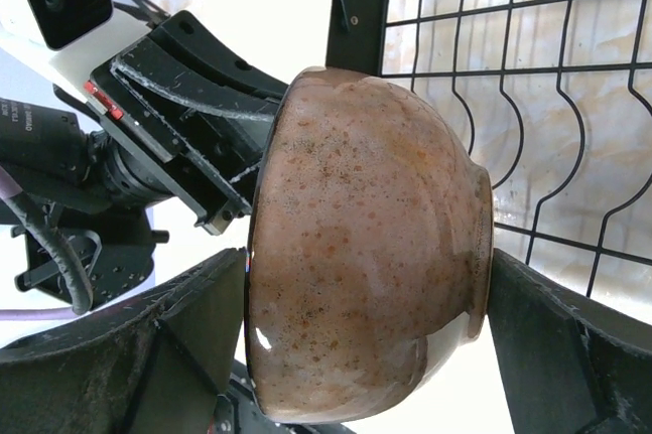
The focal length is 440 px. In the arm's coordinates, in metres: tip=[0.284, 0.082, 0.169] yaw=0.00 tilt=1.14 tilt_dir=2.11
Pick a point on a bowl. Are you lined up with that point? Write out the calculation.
Bowl: at (371, 232)
Going straight down, the gripper lands at: (563, 235)
Gap right in the picture ≈ 0.032 m (measured in the arm's xy plane; from this camera angle, the point appears left of the landing spot)
Gap up in the picture ≈ 0.010 m
Picture right, in the arm's axes = (cos(yaw), sin(yaw)) = (cos(0.00), sin(0.00)) = (1.000, 0.000)
Picture up, in the arm's axes = (-sin(yaw), cos(yaw)) = (0.000, 1.000)
Move = gap right * picture right + gap up * picture up = 0.032 * (1.000, 0.000) + 0.010 * (0.000, 1.000) = (0.032, 0.010) m
Target = tip + move = (0.284, 0.082) + (0.032, 0.010) = (0.316, 0.092) m
Distance to move = sqrt(0.032^2 + 0.010^2) = 0.034 m
Lined up (within 0.02 m)? 0.034 >= 0.02, so no
